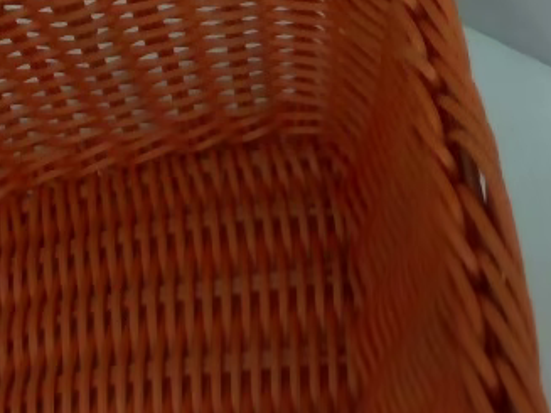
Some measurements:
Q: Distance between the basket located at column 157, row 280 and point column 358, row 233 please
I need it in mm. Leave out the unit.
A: 70
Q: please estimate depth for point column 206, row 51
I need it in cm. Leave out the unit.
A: 32.3
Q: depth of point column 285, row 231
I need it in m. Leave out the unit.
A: 0.335
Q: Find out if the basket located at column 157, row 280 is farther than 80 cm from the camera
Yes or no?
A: No.
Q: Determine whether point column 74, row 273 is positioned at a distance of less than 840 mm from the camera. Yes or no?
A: Yes.
